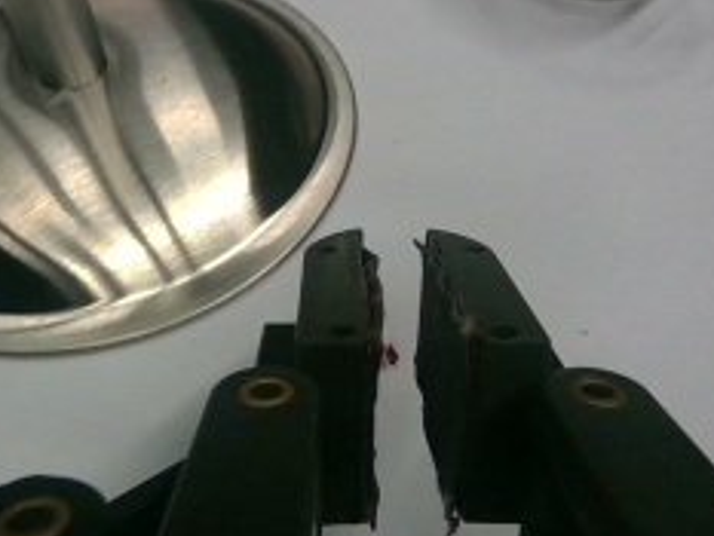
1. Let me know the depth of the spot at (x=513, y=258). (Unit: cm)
The spot at (x=513, y=258) sits about 16.3 cm away.
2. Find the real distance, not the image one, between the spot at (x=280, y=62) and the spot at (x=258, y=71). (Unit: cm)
I get 0.7 cm.
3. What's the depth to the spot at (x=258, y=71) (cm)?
The spot at (x=258, y=71) sits about 19.4 cm away.
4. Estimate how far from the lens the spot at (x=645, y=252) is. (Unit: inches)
About 6.5 in from the camera.
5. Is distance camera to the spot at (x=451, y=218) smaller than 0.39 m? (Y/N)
Y
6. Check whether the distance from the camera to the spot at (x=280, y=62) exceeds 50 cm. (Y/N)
N
